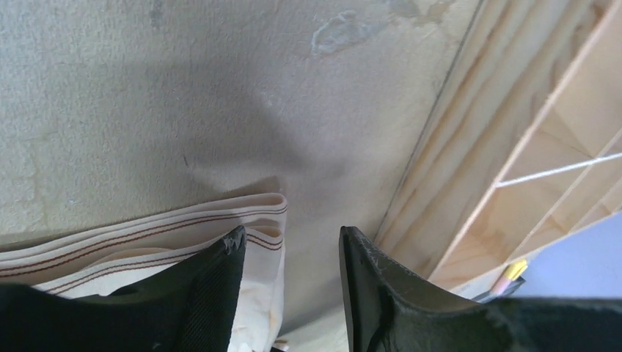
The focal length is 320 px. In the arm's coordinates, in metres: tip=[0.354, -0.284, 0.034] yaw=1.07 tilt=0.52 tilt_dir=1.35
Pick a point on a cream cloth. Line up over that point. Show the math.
Cream cloth: pixel (96, 260)
Going straight down, the gripper lands at: (284, 209)
Error right in the image ~ -0.082 m
Error up in the image ~ 0.008 m (as if seen from straight overhead; perspective puts the point's pixel below the landing spot)
Image right, in the arm's axes = (cos(yaw), sin(yaw)) = (cos(1.07), sin(1.07)) = (0.480, 0.877)
Image up, in the arm's axes = (-sin(yaw), cos(yaw)) = (-0.877, 0.480)
Move = error right * image right + error up * image up = -0.082 * (0.480, 0.877) + 0.008 * (-0.877, 0.480) = (-0.046, -0.068) m
New position = tip + move = (0.354, -0.284) + (-0.046, -0.068) = (0.308, -0.352) m
Length of the move = sqrt((-0.046)**2 + (-0.068)**2) = 0.082 m
Lined up before moving (within 0.02 m)? 0.082 >= 0.02, so no
